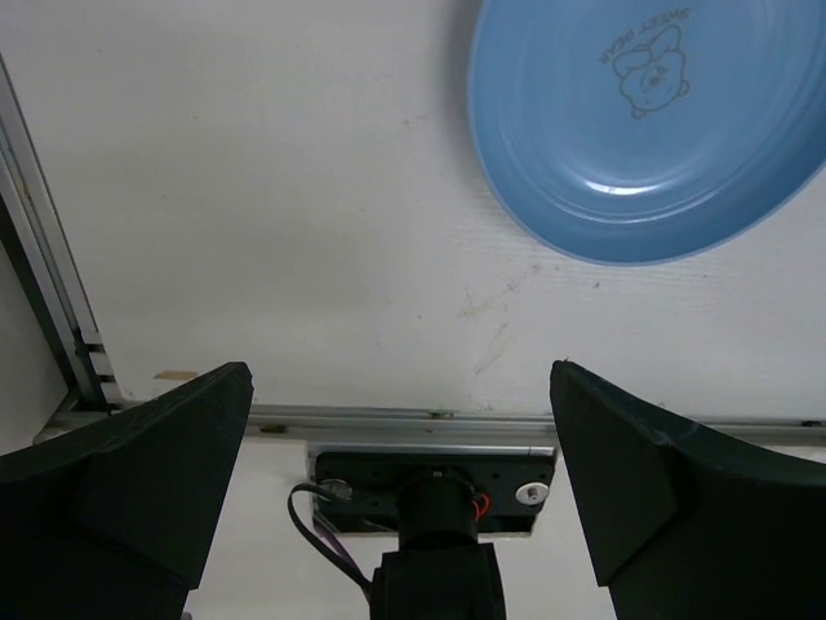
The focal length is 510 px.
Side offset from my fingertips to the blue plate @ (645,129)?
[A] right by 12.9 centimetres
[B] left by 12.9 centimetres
[A]

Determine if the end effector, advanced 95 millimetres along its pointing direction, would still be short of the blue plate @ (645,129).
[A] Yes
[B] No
[A]

